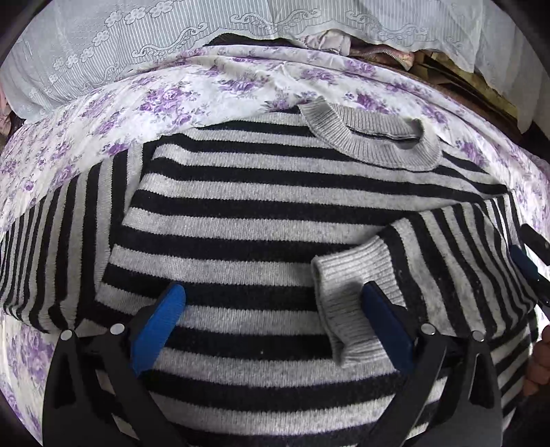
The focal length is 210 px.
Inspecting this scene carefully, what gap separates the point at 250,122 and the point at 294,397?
202 mm

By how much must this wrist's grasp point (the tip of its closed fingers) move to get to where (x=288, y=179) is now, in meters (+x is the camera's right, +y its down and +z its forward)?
(0.011, -0.066, 0.011)

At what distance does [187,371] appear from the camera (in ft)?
0.25

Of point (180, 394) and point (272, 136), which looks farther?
point (272, 136)

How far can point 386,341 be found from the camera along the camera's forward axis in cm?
7.2

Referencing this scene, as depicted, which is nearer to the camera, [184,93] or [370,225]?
[370,225]

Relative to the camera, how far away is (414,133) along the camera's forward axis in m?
0.17

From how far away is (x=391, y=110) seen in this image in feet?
0.61

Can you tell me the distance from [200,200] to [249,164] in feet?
0.15

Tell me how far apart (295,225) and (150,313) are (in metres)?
0.09

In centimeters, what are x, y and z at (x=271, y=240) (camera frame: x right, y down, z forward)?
(0.0, 0.8, 11.6)

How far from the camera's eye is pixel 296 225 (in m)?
0.12

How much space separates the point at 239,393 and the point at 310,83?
0.28 m

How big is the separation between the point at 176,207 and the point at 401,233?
0.15 metres

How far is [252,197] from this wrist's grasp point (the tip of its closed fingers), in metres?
0.05

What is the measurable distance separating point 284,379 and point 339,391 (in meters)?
0.03

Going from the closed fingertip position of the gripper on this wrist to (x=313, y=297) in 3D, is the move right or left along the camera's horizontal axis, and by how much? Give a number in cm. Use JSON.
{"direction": "right", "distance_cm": 2.1}

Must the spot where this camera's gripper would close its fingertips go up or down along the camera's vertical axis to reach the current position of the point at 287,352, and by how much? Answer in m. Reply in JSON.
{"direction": "down", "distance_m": 0.023}

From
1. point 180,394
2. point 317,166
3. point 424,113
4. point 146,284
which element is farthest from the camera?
point 424,113

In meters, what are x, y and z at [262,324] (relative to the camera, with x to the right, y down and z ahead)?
(-0.005, 0.046, 0.091)

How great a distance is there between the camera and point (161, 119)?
0.597 ft

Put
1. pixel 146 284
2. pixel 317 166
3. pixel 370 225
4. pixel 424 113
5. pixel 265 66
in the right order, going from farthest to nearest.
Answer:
pixel 265 66
pixel 424 113
pixel 317 166
pixel 370 225
pixel 146 284

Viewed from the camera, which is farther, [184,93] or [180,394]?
[184,93]

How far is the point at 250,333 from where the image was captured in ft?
0.29

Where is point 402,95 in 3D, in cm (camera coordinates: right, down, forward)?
(16.9, -16.9, 19.7)

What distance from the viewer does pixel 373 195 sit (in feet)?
0.45

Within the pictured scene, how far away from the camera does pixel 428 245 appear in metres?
0.11
